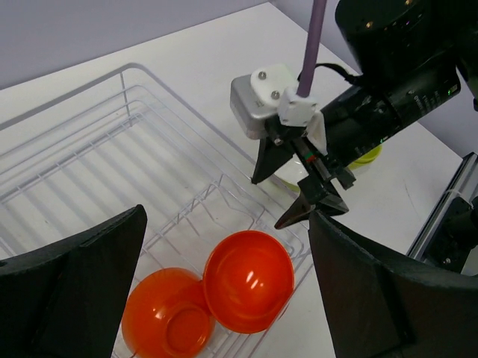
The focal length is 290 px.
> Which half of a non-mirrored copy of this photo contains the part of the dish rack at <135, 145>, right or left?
left
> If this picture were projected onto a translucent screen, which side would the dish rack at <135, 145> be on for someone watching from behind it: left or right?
right
